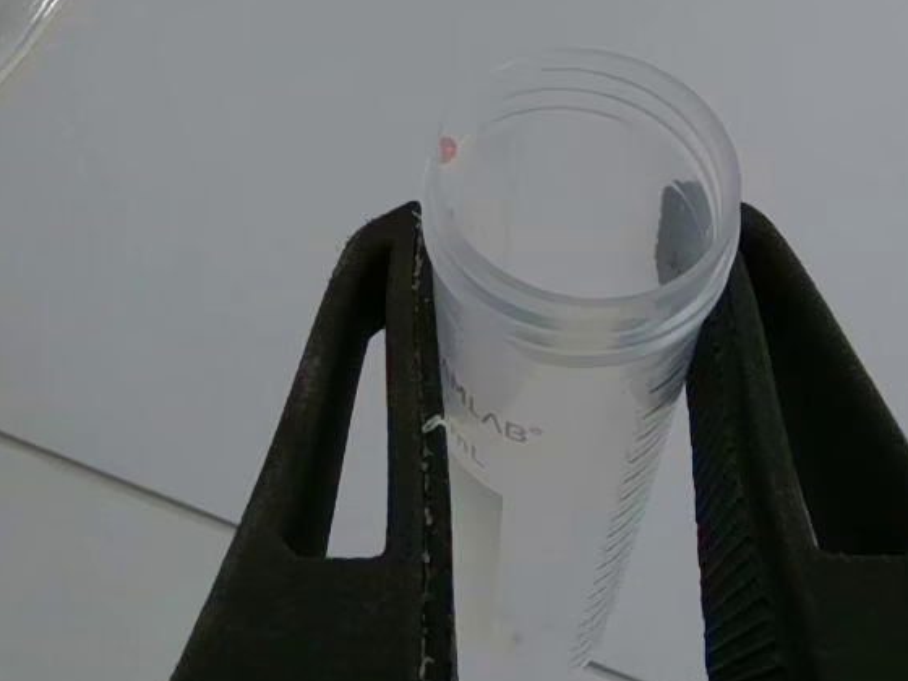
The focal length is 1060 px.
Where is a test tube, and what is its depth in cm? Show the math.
Position in the image: (553, 375)
Edge pixels: (437, 309), (679, 393)
Size in the image = √((679 − 437)² + (393 − 309)²) = 256 px
True size ≈ 2.2 cm
Distance = focal length × true size / size in the image = 1060 × 2.2 / 256 = 9.1 cm
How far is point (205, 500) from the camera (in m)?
0.391
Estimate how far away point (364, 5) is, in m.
0.365
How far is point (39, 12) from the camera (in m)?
0.352
